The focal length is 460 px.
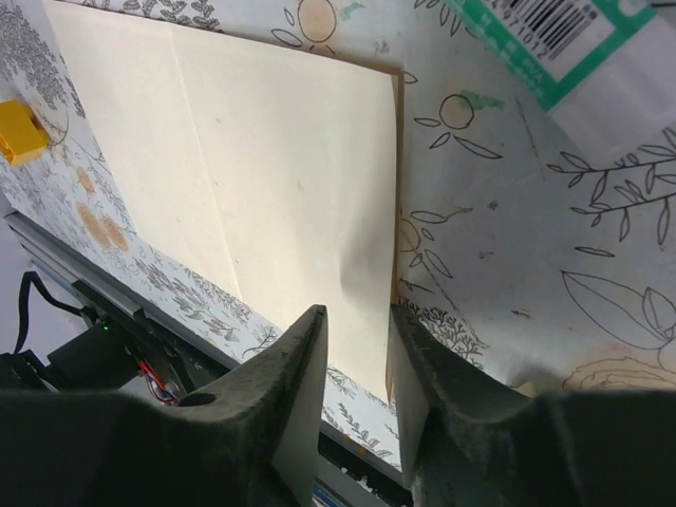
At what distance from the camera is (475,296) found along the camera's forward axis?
0.411 feet

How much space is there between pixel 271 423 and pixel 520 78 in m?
0.06

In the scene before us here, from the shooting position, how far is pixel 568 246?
99 millimetres

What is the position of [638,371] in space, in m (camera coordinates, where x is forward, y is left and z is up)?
(0.102, -0.070, -0.028)

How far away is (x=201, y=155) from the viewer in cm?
18.5

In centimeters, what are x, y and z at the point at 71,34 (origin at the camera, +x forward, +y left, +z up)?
(20.6, 11.7, 9.6)

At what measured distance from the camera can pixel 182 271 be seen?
0.891ft

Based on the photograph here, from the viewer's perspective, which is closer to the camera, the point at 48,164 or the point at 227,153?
the point at 227,153

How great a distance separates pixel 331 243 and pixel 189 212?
94 millimetres

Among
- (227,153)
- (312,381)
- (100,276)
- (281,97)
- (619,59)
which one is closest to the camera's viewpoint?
(619,59)

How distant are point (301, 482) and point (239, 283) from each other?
14.8cm

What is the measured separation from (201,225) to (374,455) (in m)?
0.15

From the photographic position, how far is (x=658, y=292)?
9.0cm

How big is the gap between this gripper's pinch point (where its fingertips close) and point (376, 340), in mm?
25

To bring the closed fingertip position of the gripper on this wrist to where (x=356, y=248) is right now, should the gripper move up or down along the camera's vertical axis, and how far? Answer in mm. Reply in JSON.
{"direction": "up", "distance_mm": 22}

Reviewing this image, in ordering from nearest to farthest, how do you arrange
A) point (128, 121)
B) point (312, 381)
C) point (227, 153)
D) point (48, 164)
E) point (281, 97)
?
point (312, 381) < point (281, 97) < point (227, 153) < point (128, 121) < point (48, 164)

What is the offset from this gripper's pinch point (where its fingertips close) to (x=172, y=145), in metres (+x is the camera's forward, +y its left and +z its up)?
(0.048, 0.076, 0.066)

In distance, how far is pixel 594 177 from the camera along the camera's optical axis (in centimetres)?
8.8

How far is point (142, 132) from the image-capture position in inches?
8.26

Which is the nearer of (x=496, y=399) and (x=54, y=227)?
(x=496, y=399)

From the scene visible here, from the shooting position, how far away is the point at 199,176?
0.20 m

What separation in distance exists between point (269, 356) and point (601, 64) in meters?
0.08

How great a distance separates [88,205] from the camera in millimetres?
329

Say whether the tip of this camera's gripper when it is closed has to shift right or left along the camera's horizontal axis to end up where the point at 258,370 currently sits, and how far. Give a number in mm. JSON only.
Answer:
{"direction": "left", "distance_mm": 22}

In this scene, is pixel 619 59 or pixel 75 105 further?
pixel 75 105

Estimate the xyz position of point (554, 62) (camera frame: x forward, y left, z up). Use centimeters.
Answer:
(6.4, -3.1, 2.8)
